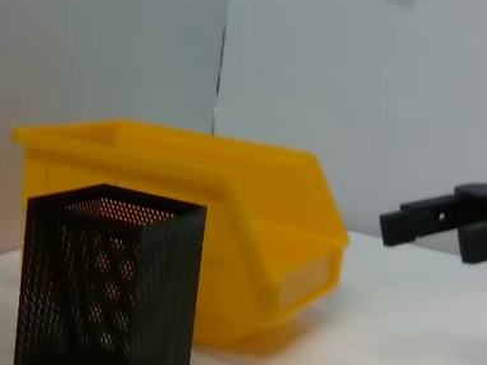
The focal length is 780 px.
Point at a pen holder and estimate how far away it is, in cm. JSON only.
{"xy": [112, 255], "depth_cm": 38.0}
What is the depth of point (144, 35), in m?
0.79
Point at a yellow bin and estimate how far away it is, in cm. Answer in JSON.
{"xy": [274, 231], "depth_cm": 59.9}
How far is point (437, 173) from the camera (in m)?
0.83
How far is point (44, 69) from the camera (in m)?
0.67
